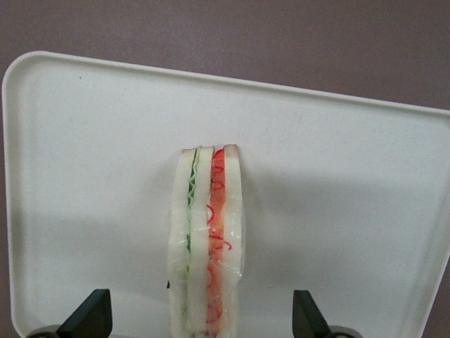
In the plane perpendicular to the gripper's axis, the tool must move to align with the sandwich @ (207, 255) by 0.0 centimetres to the right and 1.2 centimetres up.
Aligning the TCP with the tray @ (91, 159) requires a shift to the left.
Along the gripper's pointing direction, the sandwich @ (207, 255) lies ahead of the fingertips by 2.7 centimetres.
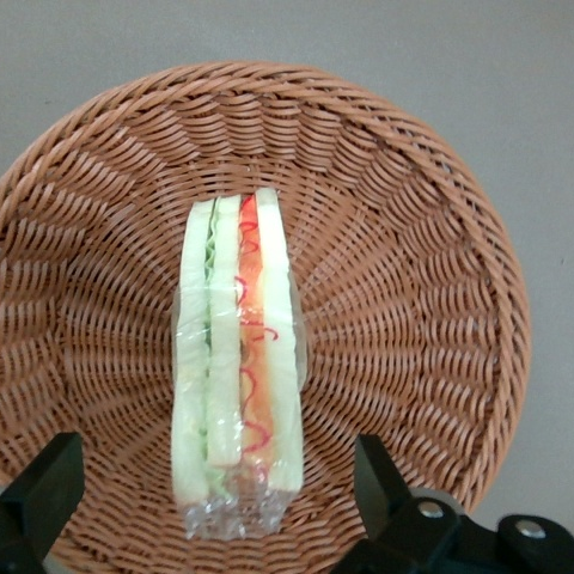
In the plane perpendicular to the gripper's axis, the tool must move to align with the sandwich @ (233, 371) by 0.3 centimetres to the right and 1.8 centimetres up.
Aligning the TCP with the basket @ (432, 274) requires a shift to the right.
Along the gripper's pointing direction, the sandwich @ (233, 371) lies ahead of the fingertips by 2.3 centimetres.
